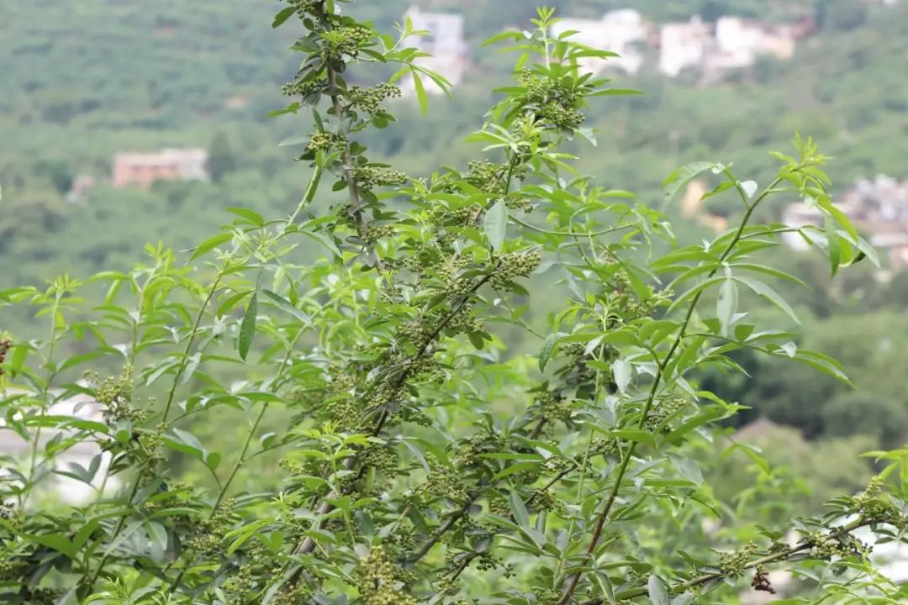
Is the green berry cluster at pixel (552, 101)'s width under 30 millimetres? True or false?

False.

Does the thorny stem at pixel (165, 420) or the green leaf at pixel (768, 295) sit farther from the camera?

The thorny stem.

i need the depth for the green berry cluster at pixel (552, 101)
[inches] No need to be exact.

Around 64 inches.

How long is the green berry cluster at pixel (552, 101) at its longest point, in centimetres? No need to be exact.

Around 8 centimetres.

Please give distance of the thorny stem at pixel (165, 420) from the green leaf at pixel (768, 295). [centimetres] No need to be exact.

Around 66 centimetres.

